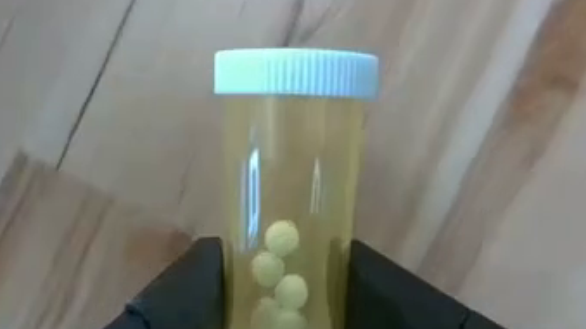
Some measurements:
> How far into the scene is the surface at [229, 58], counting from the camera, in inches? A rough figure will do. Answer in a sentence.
The camera is separated from the surface at [229, 58] by 4 inches.
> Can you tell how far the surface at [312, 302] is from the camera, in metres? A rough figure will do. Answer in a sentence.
In camera coordinates, the surface at [312, 302] has a depth of 0.09 metres.
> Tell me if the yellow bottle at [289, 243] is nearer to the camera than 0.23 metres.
yes
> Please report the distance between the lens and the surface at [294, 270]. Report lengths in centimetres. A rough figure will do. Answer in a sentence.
The estimated depth of the surface at [294, 270] from the camera is 9 centimetres.
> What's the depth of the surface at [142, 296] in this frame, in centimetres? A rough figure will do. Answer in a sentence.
The estimated depth of the surface at [142, 296] from the camera is 8 centimetres.
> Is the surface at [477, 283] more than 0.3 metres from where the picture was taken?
no
